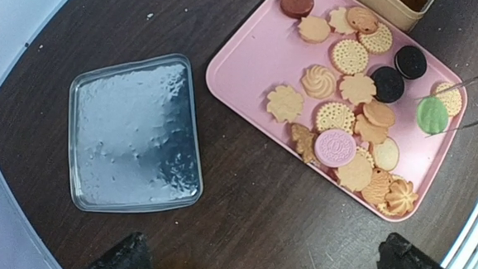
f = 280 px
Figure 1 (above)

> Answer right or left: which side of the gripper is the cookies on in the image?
right
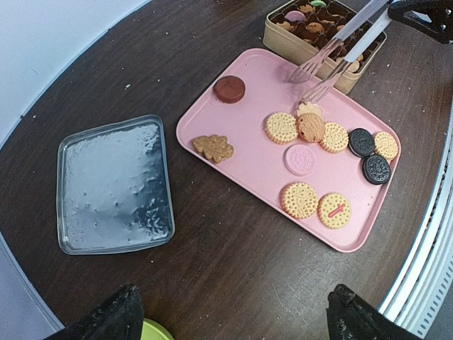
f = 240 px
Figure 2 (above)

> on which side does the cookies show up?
right
